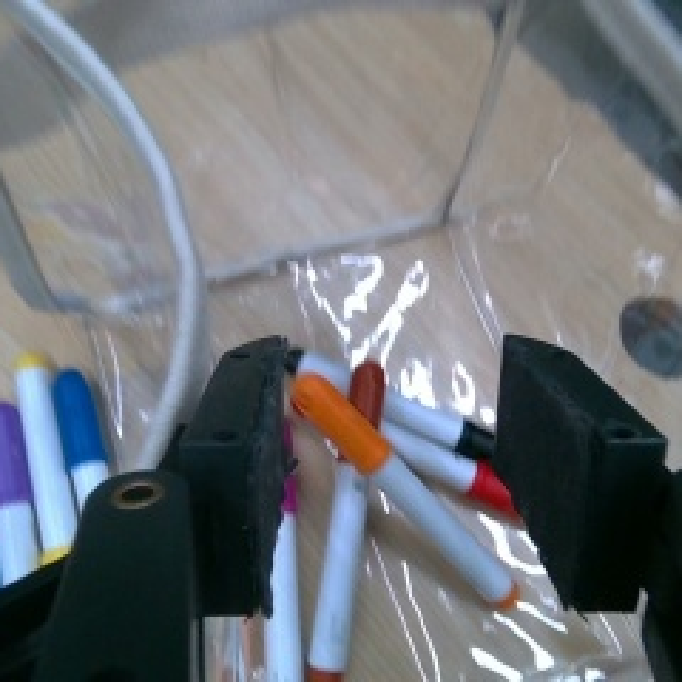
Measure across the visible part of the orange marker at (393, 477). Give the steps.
Physical size ≈ 13.6 cm
Edge pixels: (297, 379), (516, 601)
Apparent size = sqrt((516 - 297)^2 + (601 - 379)^2) = 312 px
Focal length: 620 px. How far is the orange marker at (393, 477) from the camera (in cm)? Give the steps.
Depth = focal length * physical size / apparent size = 620 * 13.6 / 312 = 27.0 cm
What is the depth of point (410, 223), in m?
0.34
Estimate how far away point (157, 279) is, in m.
0.31
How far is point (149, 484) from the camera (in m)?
0.07
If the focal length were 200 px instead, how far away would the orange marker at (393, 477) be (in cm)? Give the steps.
Depth = focal length * physical size / apparent size = 200 * 13.6 / 312 = 8.7 cm
